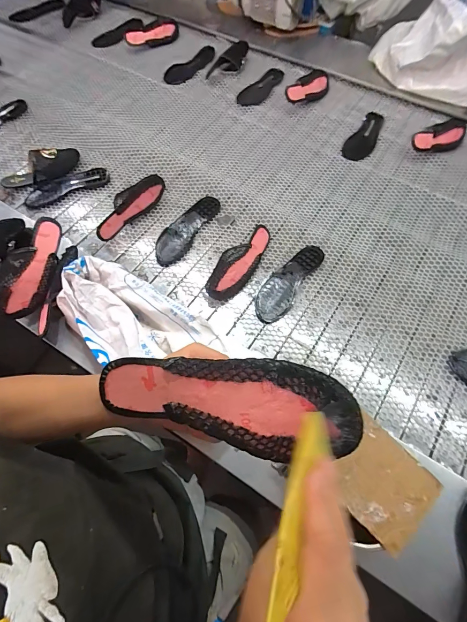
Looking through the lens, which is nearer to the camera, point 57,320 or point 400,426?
point 400,426

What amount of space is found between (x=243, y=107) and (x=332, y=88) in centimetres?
33.8

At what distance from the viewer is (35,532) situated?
9.49 inches

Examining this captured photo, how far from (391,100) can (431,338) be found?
0.901m

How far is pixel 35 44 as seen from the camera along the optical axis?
3.889 feet

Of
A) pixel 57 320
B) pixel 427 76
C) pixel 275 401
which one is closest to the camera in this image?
pixel 275 401

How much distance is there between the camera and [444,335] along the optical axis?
76.2 cm

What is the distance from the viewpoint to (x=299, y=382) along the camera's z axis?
26.3 cm

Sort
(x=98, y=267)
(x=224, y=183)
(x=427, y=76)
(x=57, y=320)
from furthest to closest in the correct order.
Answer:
(x=427, y=76) > (x=224, y=183) > (x=57, y=320) > (x=98, y=267)

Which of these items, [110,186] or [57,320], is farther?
[110,186]

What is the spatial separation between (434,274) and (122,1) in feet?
5.249

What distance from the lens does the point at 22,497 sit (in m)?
0.251

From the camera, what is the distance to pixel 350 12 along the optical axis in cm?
116.6

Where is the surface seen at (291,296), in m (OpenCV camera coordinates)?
(0.151, -0.038, 0.797)

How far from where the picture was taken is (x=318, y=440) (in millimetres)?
232

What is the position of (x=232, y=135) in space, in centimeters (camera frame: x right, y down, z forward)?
(-0.3, -58.4, 102.4)

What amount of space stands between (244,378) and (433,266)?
0.806 metres

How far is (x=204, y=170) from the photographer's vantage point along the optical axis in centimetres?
97.1

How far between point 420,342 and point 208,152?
0.839 meters

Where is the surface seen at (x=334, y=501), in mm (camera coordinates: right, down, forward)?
(68, 127, 205)

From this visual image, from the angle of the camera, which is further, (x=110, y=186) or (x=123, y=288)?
(x=110, y=186)

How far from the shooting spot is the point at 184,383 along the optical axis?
293 millimetres

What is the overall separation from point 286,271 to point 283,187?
1.010 feet
